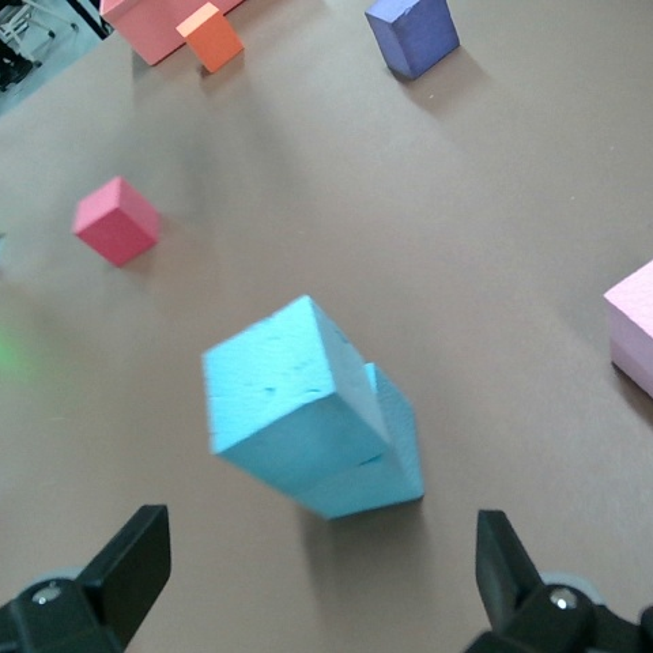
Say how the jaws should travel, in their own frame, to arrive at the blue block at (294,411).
1.6 centimetres to the left; 2.1 centimetres up; 5.1 centimetres forward.
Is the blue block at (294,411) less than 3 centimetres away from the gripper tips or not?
No.
